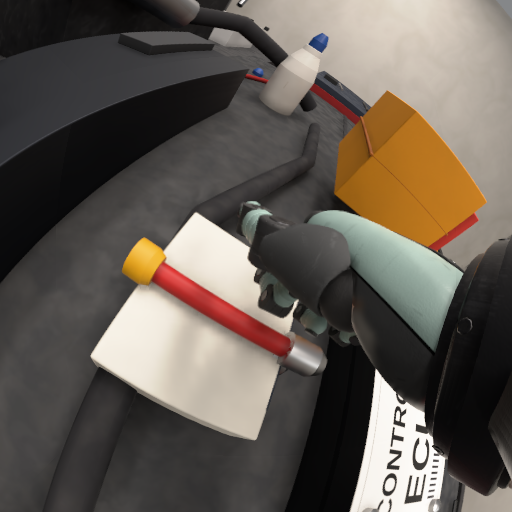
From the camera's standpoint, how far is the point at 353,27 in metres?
1.66

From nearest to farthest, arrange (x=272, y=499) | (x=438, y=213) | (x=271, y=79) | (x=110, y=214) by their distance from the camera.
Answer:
(x=272, y=499) < (x=110, y=214) < (x=438, y=213) < (x=271, y=79)

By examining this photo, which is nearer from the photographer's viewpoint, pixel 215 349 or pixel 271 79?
pixel 215 349

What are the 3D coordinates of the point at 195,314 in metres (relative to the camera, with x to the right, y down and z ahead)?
(-0.045, 0.044, 0.185)

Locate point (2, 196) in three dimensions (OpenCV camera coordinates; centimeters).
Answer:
(-19.7, -4.6, 12.4)

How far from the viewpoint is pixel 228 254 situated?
9.08 inches

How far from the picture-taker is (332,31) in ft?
5.77

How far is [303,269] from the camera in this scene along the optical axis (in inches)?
3.30

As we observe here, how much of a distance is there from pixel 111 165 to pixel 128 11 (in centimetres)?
50.2

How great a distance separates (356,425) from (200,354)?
0.17 meters

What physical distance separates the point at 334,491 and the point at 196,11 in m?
0.90

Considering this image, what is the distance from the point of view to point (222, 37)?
1.06m

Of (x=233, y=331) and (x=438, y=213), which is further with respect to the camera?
(x=438, y=213)

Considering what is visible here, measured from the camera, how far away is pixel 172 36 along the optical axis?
0.35 metres

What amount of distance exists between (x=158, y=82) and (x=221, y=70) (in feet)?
0.61

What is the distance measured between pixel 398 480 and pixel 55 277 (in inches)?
16.09

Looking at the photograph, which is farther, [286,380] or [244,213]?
[286,380]

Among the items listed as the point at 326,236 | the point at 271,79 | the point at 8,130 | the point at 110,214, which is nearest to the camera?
the point at 326,236

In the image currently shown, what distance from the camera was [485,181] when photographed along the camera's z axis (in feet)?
7.01

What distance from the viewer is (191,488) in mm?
160

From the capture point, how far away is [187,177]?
1.200 feet

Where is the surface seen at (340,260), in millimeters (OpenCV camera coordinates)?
(27, 1, 77)

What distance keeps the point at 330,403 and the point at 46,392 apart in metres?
0.29
